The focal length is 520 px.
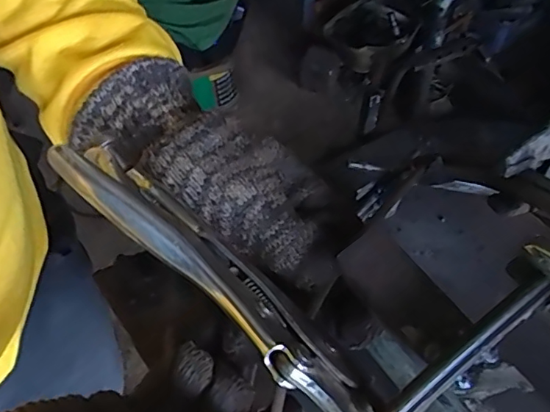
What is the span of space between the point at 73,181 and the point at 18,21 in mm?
133

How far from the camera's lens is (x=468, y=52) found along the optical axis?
1.529 feet

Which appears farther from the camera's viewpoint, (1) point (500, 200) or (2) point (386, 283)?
(1) point (500, 200)

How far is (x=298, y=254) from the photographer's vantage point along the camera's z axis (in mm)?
237

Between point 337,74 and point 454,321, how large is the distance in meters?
1.443

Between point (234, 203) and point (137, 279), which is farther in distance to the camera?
point (137, 279)

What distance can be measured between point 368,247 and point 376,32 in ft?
4.551

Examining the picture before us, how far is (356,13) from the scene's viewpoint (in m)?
1.545

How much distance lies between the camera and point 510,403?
7.48 inches

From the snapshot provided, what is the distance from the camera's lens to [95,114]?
26.4 cm

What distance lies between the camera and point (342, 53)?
5.111ft

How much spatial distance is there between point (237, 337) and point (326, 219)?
7.0cm

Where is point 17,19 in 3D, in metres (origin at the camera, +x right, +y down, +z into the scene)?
(-0.133, -0.097, 0.286)

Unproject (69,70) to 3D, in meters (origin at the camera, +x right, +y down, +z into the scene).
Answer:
(-0.100, -0.067, 0.268)

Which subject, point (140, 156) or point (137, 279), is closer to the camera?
point (140, 156)

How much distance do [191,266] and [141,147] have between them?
0.079 m

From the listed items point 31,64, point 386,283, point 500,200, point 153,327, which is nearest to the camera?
point 386,283

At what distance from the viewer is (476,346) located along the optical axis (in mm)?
187

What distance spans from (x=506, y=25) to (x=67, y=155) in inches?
62.45

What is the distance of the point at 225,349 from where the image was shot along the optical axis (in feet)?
0.792

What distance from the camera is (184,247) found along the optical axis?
0.202 meters

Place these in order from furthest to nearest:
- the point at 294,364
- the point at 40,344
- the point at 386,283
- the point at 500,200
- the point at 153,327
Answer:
the point at 40,344 > the point at 153,327 > the point at 500,200 > the point at 386,283 > the point at 294,364

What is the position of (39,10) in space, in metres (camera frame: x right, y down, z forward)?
(-0.121, -0.101, 0.285)
